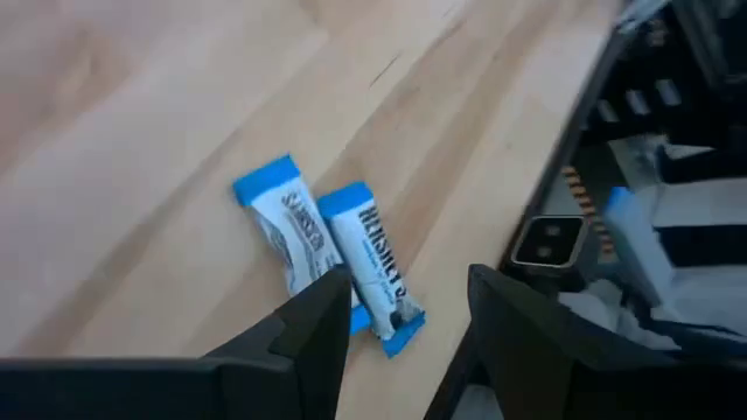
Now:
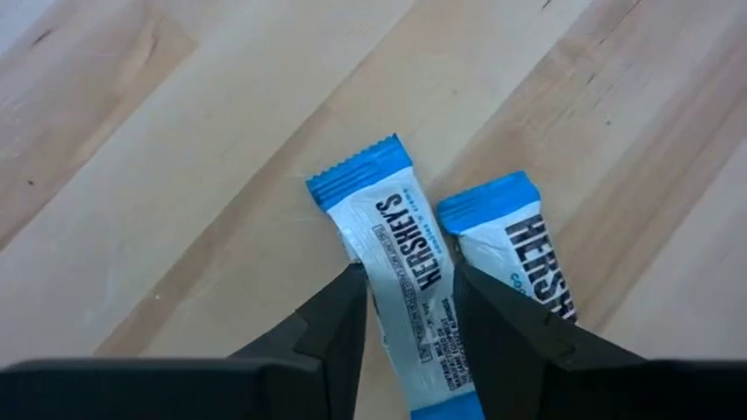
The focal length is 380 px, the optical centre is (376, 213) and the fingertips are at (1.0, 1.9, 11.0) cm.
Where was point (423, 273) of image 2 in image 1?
[314, 241]
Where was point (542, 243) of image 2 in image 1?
[376, 222]
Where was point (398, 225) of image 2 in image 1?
[297, 212]
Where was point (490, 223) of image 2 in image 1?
[349, 211]
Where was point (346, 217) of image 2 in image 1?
[263, 206]
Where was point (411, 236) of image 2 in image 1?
[305, 218]
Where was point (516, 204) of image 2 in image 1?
[361, 200]
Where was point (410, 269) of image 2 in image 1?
[307, 239]
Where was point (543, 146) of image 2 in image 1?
[373, 165]
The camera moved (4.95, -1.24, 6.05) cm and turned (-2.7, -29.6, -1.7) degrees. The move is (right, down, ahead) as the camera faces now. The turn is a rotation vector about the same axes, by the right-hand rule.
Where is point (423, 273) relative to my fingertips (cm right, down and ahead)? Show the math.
Same point in image 1: (314, 241)
Lens distortion: small
Corrected for the turn = (314, 241) rotated by (2.7, 29.6, 1.7) degrees = (516, 225)
Parallax in x = 516 - 423 = 93 px
Pixels from centre = 516 - 376 = 140 px
Depth = (focal length · move right - pixels from centre · move ahead) / parallax = (380 · 4.95 - 140 · 6.05) / 93 = (1881 - 847) / 93 = 1034 / 93 = 11.1 cm
Right of the camera = (x - centre x) · depth / focal length = (423 - 376) · 11.1 / 380 = 1.4 cm
Down from the camera = (y - centre y) · depth / focal length = (273 - 213) · 11.1 / 380 = 1.8 cm
Offset = (right, down, depth) - fingertips = (1.4, 1.8, 11.1) - (1.0, 1.9, 11.0) = (0.4, -0.1, 0.1) cm
Between the fingers? yes
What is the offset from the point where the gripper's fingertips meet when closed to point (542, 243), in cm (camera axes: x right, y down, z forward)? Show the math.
Same point in image 1: (376, 222)
Lens distortion: small
Corrected for the turn = (376, 222) rotated by (2.7, 29.6, 1.7) degrees = (592, 207)
Parallax in x = 592 - 542 = 50 px
Pixels from centre = 592 - 376 = 216 px
Depth = (focal length · move right - pixels from centre · move ahead) / parallax = (380 · 4.95 - 216 · 6.05) / 50 = (1881 - 1306.8) / 50 = 574.2 / 50 = 11.5 cm
Right of the camera = (x - centre x) · depth / focal length = (542 - 376) · 11.5 / 380 = 5.0 cm
Down from the camera = (y - centre y) · depth / focal length = (243 - 213) · 11.5 / 380 = 0.9 cm
Offset = (right, down, depth) - fingertips = (5.0, 0.9, 11.5) - (1.0, 1.9, 11.0) = (4.0, -1.0, 0.5) cm
Between the fingers? maybe
